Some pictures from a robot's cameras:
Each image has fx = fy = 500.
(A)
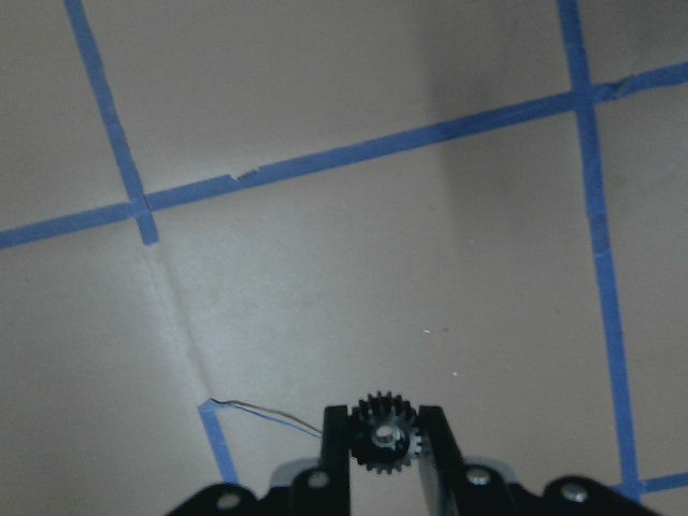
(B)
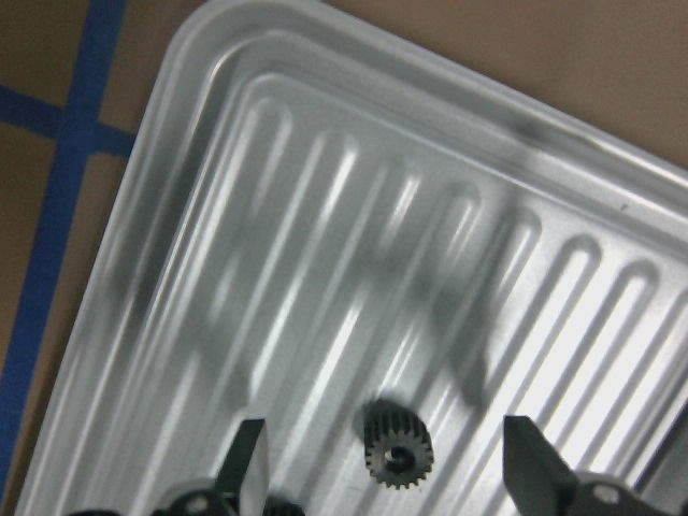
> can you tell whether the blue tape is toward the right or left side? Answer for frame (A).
Left
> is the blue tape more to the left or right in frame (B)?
Left
